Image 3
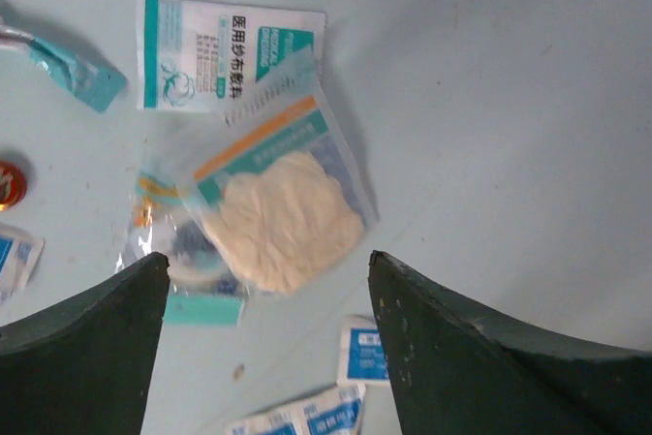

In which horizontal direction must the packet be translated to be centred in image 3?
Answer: Right
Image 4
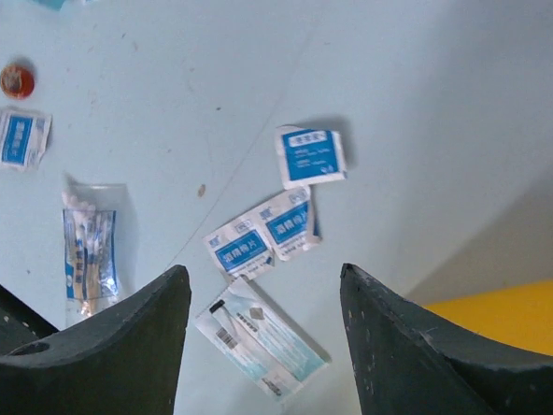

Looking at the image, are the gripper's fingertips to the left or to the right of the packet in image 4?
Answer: Right
